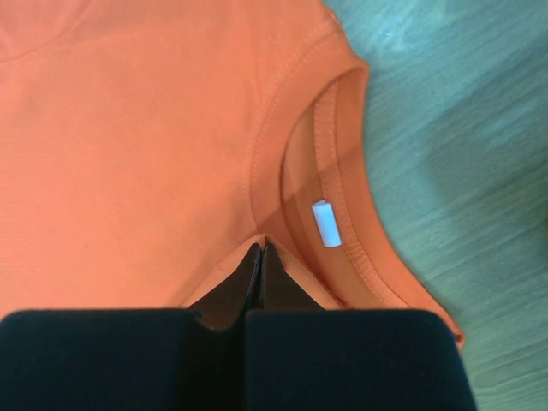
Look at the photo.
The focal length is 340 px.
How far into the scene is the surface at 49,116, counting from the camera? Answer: Approx. 22.6 centimeters
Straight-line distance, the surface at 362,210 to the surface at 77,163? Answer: Approx. 19.7 centimeters
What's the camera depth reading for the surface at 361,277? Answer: Approx. 21.6 centimeters
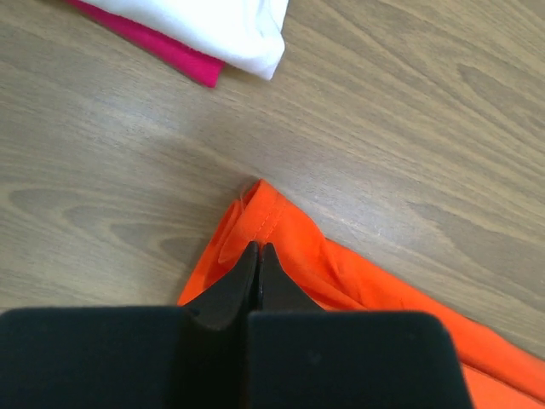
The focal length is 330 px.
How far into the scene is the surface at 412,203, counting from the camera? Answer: Approx. 22.3 centimeters
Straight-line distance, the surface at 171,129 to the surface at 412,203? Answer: Approx. 16.0 centimeters
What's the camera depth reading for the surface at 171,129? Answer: Approx. 18.0 centimeters
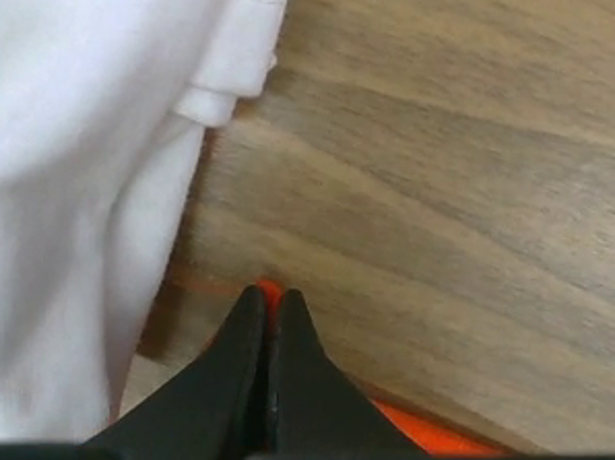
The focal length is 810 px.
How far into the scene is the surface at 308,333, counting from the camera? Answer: Approx. 11.9 centimeters
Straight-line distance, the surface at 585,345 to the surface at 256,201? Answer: Approx. 6.8 centimeters
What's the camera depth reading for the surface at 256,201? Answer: Approx. 15.1 centimeters
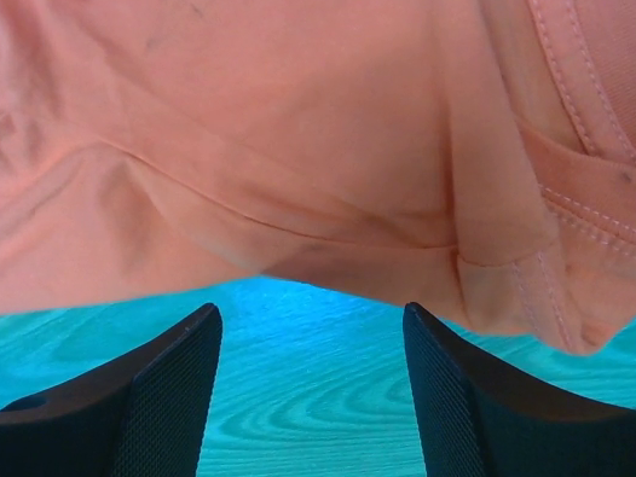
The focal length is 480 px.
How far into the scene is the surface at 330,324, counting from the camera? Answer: Approx. 19.5 centimeters
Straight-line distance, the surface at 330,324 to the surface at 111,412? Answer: Approx. 12.6 centimeters
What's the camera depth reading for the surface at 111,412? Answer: Approx. 7.5 centimeters
